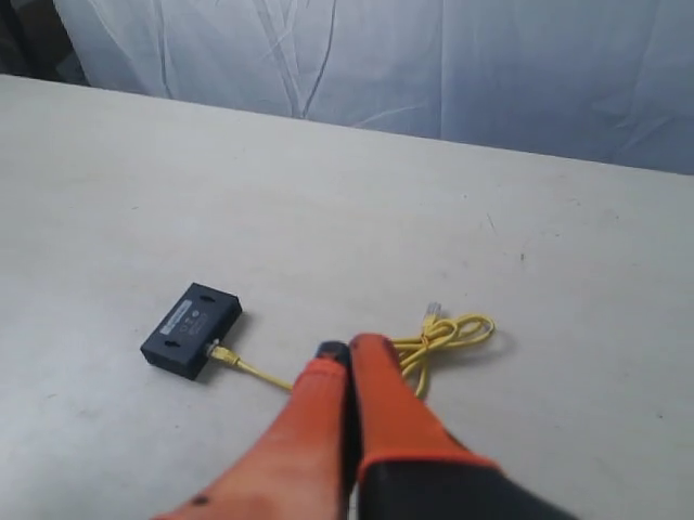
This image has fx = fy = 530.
> Camera distance of point x=688, y=280? (in metres) Reply in plain English.
It's roughly 0.501 m from the lens.
> Compare the depth of point x=555, y=197 and point x=231, y=144; which is closer to the camera? Reply in plain English.
The closer one is point x=555, y=197.
> Distance from camera to point x=422, y=154: does it exceed 0.35 m? Write 1 for yes and 0 for no.
1
> Please report the distance between the lens and point x=294, y=243. (in metres) Reply in plain English.
Close to 0.589 m.
> What is the true 3D distance from point x=294, y=243 to point x=231, y=144? (in metres) Reply in plain English.
Somewhere around 0.224 m.
> Judge whether point x=243, y=323 lies more than 1 m away from the camera. Write 1 for yes and 0 for no.
0
> Tell me how far into the scene point x=119, y=286 sits, measured from the camera. (in metres) Reply in plain English.
Estimated at 0.569 m.
> Work out how far point x=688, y=280 is from point x=243, y=323. (in metres) Reply in plain English.
Approximately 0.419 m.
